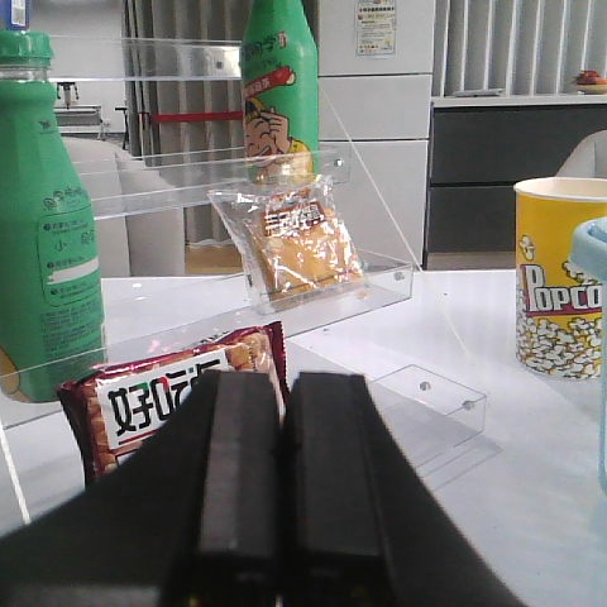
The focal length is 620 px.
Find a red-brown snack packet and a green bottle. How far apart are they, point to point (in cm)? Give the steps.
Red-brown snack packet: at (122, 404), depth ≈ 33.6 cm
Green bottle: at (32, 208), depth ≈ 33.6 cm
Difference in the image plane ≈ 11.6 cm
Depth difference = 33.6 − 33.6 = 0.0 cm
Distance = √(difference in the image plane² + depth difference²) = √(11.6² + 0.0²) = 11.6 cm
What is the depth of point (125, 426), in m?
0.34
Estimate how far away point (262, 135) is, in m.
0.53
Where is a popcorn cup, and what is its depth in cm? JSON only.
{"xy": [557, 296], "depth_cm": 57.2}
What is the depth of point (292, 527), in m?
0.07
